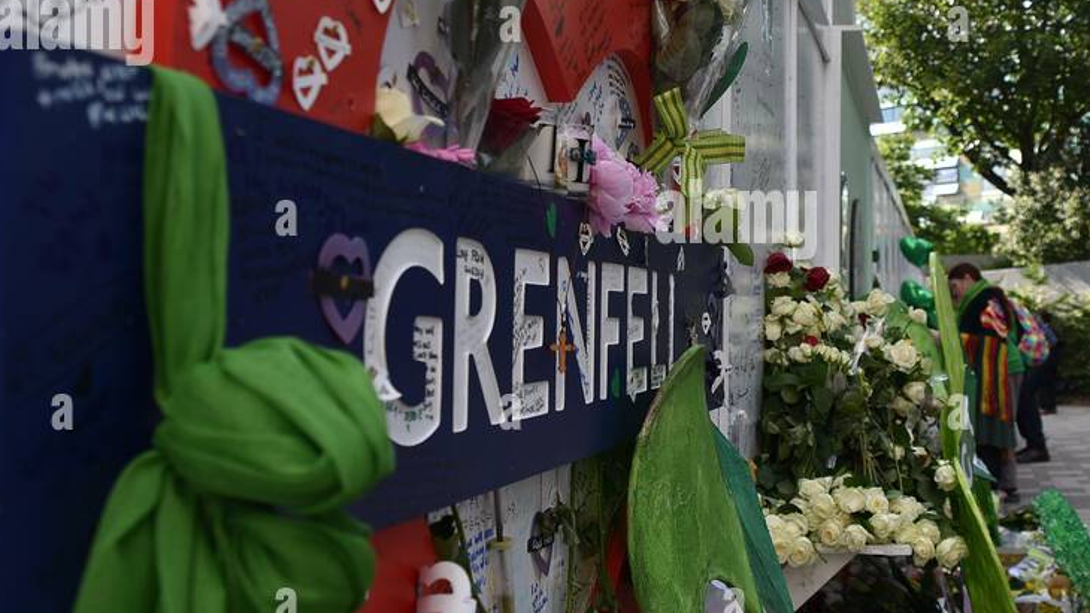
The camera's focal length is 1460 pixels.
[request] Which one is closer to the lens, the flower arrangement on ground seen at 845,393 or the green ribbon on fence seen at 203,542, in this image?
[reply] The green ribbon on fence
